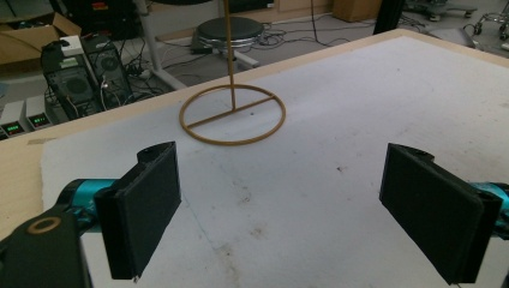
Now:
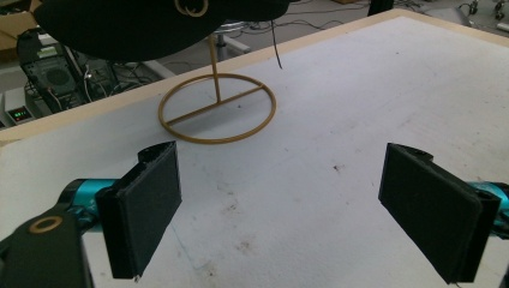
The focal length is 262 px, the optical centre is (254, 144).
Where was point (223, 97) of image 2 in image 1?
[238, 105]
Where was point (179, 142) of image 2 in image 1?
[197, 143]
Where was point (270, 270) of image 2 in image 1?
[280, 252]
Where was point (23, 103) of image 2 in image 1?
[43, 110]
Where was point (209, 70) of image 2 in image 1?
[223, 81]
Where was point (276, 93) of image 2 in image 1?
[286, 102]
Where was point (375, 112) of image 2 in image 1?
[376, 121]
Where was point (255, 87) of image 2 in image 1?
[266, 97]
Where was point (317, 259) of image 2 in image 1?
[321, 245]
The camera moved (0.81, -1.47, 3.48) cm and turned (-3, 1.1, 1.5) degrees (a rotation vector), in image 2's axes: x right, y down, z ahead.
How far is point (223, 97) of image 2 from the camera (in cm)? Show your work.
In image 1: (238, 105)
Lens distortion: small
Without the rotation = (238, 105) rotated by (3, -1.1, -1.5) degrees = (232, 91)
Parallax in x = 232 - 223 = 9 px, too small to triangulate
Estimated depth: about 37.8 cm
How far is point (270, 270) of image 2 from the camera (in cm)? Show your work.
In image 1: (280, 252)
Lens distortion: small
Without the rotation = (280, 252) rotated by (3, -1.1, -1.5) degrees = (277, 235)
Parallax in y = 235 - 270 = -35 px
Pixels from centre = 235 - 144 = 91 px
Depth = (focal length * move down - pixels from centre * move ahead) / parallax = (262 * (-1.47) - 91 * 3.48) / (-35) = (-385.14 - 316.68) / (-35) = -701.82 / (-35) = 20.1 cm
